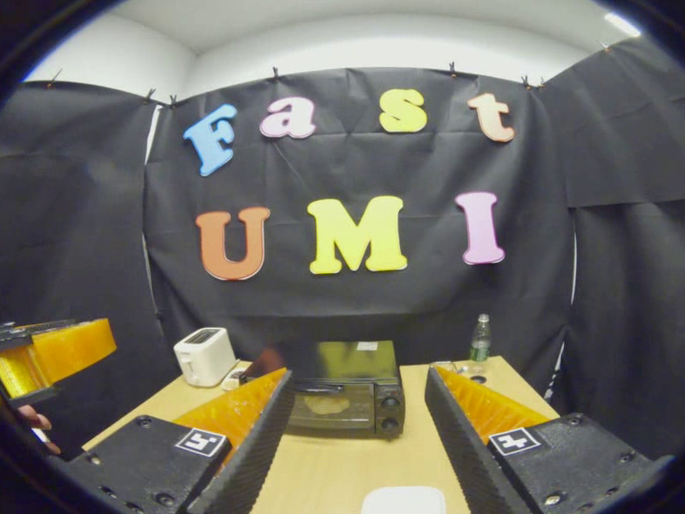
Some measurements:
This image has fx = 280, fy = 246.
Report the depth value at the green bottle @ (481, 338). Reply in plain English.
The photo places the green bottle @ (481, 338) at a depth of 0.740 m.
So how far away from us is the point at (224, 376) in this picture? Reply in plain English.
The depth of the point at (224, 376) is 0.751 m.
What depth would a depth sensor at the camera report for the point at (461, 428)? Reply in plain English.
Seen from the camera, the point at (461, 428) lies at a depth of 0.076 m.
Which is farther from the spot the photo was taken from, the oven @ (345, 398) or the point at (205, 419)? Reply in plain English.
Comparing the point at (205, 419) and the oven @ (345, 398), the more distant object is the oven @ (345, 398).
